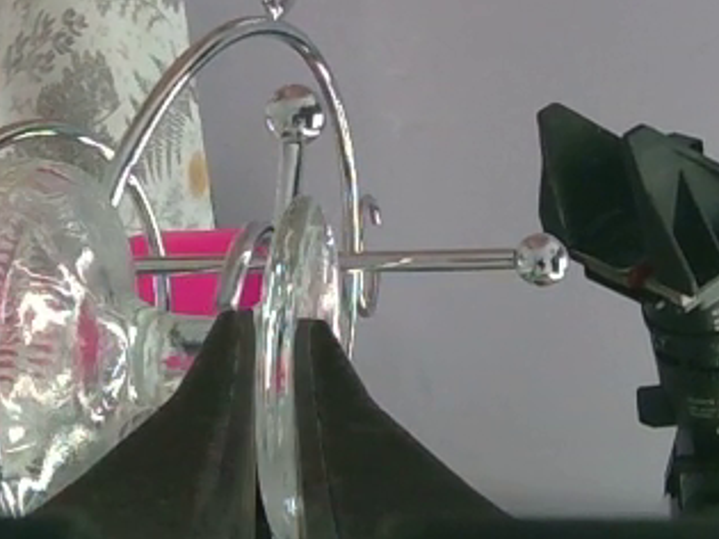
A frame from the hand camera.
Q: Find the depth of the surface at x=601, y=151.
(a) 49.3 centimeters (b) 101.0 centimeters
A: a
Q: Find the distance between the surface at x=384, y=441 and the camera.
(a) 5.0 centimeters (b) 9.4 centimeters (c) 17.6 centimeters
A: b
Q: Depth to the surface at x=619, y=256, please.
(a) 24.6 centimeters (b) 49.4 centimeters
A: b
